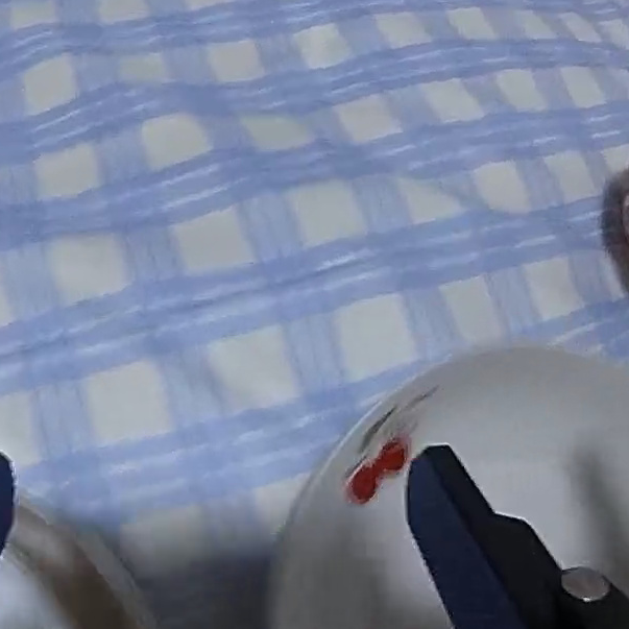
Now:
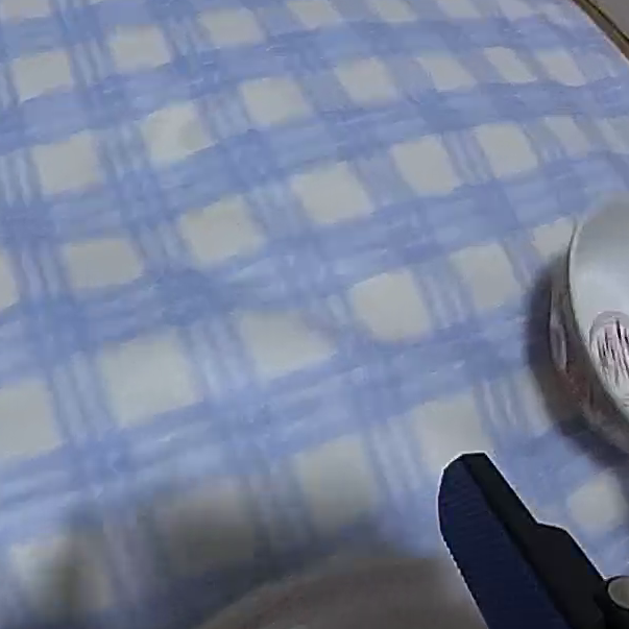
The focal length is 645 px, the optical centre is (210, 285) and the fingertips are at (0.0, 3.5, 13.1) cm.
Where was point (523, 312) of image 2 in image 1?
[599, 207]
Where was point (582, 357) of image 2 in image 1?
out of view
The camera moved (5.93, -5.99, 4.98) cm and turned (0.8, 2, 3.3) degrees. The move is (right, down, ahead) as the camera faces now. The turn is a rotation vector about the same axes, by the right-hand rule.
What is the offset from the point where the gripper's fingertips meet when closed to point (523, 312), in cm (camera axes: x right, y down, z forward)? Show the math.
Match in image 1: (599, 207)
Lens distortion: too large to triangulate
Depth by eye ~ 25.1 cm
Right of the camera ~ 13.3 cm
Down from the camera ~ 1.1 cm
From the fingertips = (right, down, depth) - fingertips = (13.3, 1.1, 25.1) - (0.0, 3.5, 13.1) = (13.3, -2.4, 12.0) cm
If I closed now, would that point be between the fingertips? no
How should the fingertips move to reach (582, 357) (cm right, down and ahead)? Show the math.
Match in image 1: out of view, so can't triangulate
Depth by eye ~ 19.2 cm
Right of the camera ~ 12.7 cm
Down from the camera ~ 2.4 cm
From the fingertips = (right, down, depth) - fingertips = (12.7, 2.4, 19.2) - (0.0, 3.5, 13.1) = (12.7, -1.1, 6.1) cm
If I closed now, would that point be between the fingertips? no
